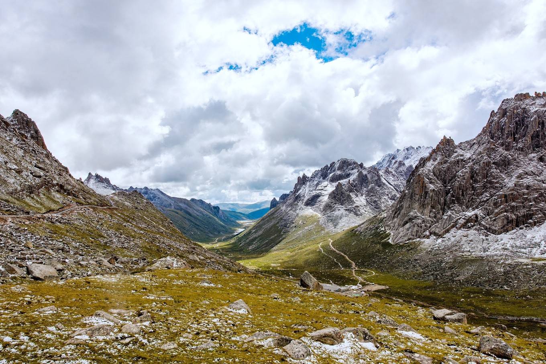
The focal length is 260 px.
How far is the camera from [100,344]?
19.1 metres

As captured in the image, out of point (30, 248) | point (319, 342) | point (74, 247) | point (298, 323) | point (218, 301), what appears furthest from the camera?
point (74, 247)

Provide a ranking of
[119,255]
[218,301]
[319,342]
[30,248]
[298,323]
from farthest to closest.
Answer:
[119,255], [30,248], [218,301], [298,323], [319,342]

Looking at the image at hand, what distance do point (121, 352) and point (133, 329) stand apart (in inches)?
175

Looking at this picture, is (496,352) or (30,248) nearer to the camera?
(496,352)

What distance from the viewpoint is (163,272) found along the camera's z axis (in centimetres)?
6028

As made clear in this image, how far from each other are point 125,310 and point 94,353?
12540mm

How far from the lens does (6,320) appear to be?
21.6 meters

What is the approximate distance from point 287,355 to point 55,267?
4490 centimetres

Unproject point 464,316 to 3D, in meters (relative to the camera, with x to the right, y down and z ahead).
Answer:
(34.09, 23.98, 46.97)

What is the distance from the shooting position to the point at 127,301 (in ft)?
110

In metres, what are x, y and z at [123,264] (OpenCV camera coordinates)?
(-36.26, 19.90, 63.88)

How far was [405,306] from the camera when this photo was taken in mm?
60625

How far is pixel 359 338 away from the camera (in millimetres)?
29141

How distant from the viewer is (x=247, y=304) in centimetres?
4253

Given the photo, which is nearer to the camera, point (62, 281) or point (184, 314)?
point (184, 314)

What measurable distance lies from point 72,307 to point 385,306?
55.0 metres

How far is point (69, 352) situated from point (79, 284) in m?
27.3

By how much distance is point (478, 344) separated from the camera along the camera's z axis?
33.6 meters

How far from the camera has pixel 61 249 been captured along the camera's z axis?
58.7m

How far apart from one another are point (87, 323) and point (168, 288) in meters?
23.9

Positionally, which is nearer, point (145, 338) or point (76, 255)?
point (145, 338)

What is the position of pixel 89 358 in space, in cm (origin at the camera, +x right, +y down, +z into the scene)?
(-1166, 1119, 1677)
